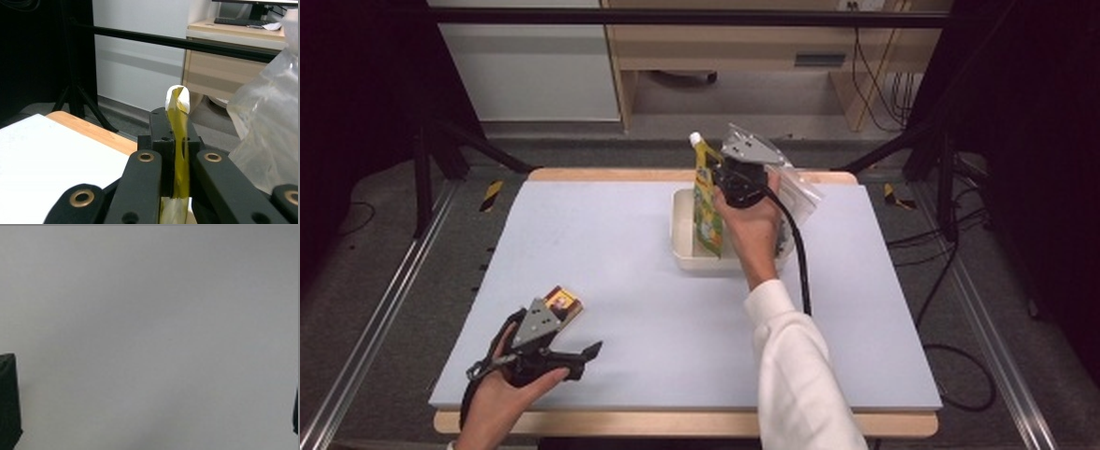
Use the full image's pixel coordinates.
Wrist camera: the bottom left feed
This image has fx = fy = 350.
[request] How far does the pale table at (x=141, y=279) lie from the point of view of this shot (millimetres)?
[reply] It's roughly 222 millimetres from the lens.
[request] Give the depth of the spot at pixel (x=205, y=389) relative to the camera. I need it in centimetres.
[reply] Its depth is about 17.5 centimetres.
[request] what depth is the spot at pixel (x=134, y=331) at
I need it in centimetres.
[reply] It's about 19.7 centimetres away.
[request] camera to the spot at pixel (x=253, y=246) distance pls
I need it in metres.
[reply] The depth is 0.242 metres.
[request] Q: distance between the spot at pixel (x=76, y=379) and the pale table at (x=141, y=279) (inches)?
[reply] Approximately 3.1 inches.
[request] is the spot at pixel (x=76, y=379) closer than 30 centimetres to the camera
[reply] yes
